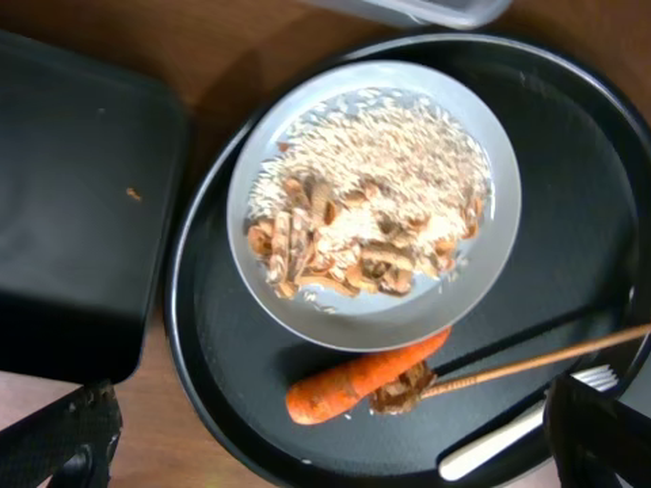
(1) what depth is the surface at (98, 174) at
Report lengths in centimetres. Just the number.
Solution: 26.9
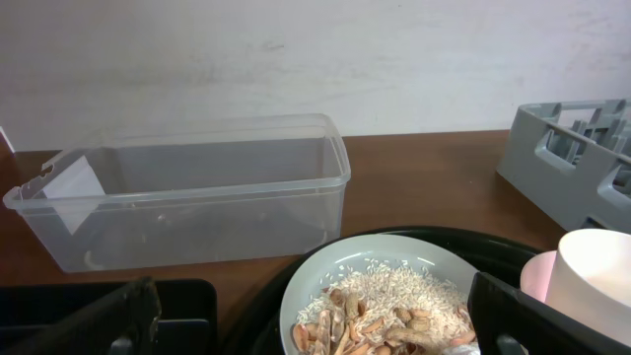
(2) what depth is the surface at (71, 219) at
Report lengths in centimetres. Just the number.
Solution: 28.7
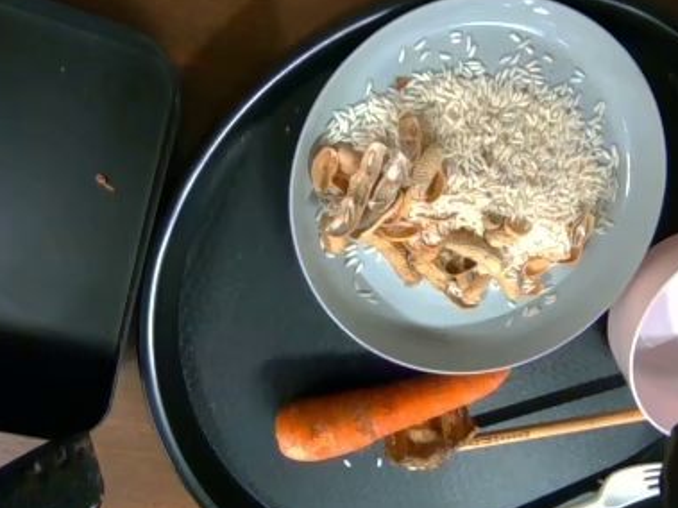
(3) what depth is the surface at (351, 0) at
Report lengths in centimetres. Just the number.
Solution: 26.3
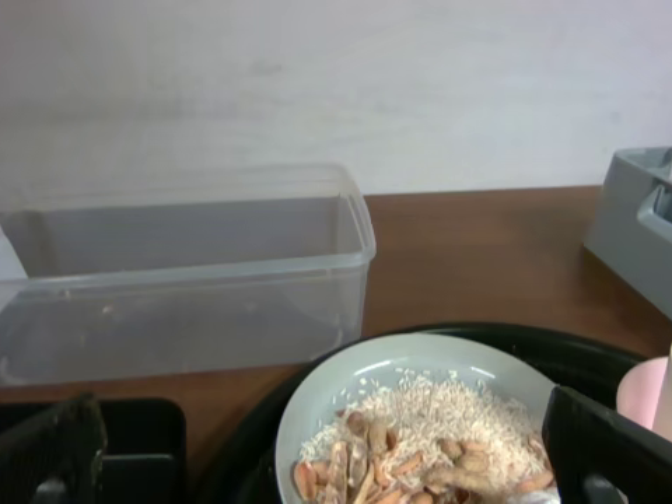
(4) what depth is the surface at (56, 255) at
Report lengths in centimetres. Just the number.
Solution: 45.7
